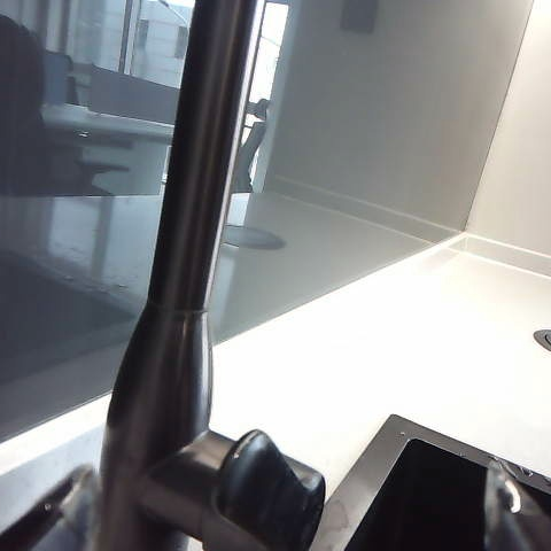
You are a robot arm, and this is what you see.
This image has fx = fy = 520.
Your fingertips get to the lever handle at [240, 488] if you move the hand twenty-three millimetres left, sixty-two millimetres down and fifty millimetres forward.
